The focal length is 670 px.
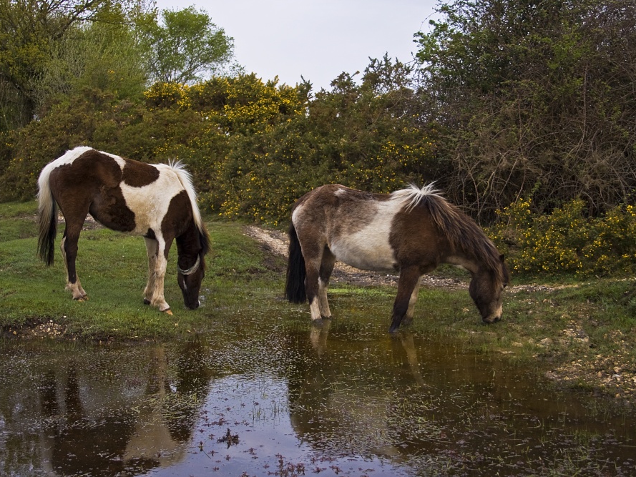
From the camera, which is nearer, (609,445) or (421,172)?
(609,445)

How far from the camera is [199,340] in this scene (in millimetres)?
8141

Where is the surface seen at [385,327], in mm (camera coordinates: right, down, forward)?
(901, 1190, 9047)

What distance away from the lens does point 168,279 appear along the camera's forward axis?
11576 mm

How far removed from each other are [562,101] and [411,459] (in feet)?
37.0

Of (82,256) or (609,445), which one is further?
(82,256)

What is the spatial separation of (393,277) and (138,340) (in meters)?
6.32

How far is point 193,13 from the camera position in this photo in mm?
46240

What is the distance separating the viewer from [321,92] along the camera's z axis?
63.2ft

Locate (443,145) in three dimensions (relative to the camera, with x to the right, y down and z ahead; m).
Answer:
(2.90, -2.15, 15.58)

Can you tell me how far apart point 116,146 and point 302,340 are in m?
16.5

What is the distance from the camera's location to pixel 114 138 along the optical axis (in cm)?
2307

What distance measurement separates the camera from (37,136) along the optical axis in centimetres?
2334

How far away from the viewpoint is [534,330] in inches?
337

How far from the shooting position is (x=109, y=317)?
8.29m

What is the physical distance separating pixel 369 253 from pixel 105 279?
4660mm

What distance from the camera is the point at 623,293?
927 centimetres

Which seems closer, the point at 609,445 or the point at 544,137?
the point at 609,445

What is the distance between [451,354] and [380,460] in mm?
3145

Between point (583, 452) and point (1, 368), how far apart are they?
18.0 feet

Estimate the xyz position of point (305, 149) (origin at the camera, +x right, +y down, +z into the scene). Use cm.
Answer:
(-32, -238, 1789)

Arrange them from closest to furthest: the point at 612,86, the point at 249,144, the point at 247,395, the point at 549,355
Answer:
1. the point at 247,395
2. the point at 549,355
3. the point at 612,86
4. the point at 249,144

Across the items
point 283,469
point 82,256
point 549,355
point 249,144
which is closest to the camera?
point 283,469
